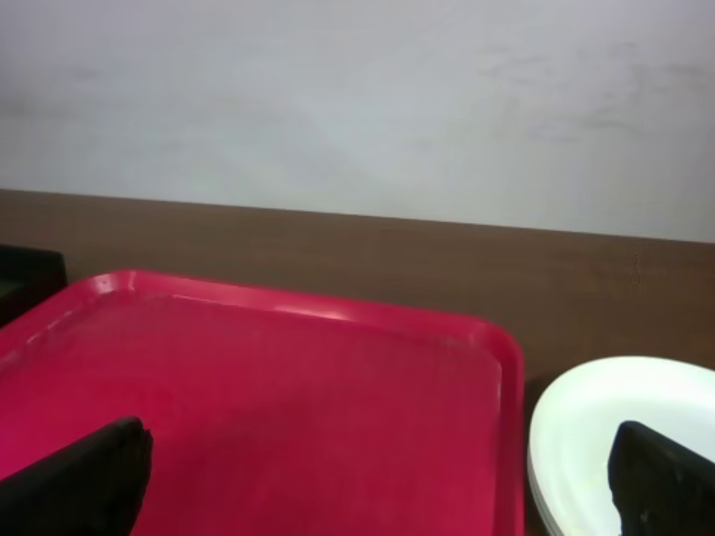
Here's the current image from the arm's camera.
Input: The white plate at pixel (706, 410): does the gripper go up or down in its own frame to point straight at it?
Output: down
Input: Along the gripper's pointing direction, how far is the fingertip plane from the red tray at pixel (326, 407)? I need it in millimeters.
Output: 194 mm
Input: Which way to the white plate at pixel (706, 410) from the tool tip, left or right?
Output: right
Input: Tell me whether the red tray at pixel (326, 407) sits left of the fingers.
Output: yes
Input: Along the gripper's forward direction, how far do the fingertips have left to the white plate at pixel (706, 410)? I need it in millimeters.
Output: 177 mm
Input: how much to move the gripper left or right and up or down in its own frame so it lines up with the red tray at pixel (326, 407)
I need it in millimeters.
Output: left by 36 mm, down by 159 mm
